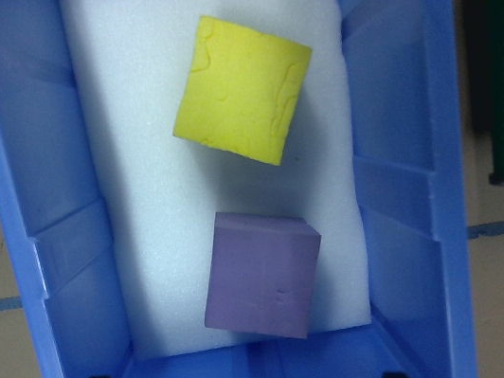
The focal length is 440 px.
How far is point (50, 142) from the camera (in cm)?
23.6
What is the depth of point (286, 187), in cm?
29.3
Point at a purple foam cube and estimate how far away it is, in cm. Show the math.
Location: (262, 275)
Opposite edges: (210, 269), (315, 280)
Size in pixels = sqrt((315 - 210)^2 + (280 - 269)^2) = 106 px
Physical size: about 5.7 cm
Depth = focal length * physical size / size in pixels = 440 * 5.7 / 106 = 23.7 cm
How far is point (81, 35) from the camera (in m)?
0.28
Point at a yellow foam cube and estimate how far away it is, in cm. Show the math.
Location: (242, 87)
Opposite edges: (223, 150), (257, 32)
Size in pixels = sqrt((257 - 223)^2 + (150 - 32)^2) = 123 px
Physical size: about 6.0 cm
Depth = focal length * physical size / size in pixels = 440 * 6.0 / 123 = 21.5 cm
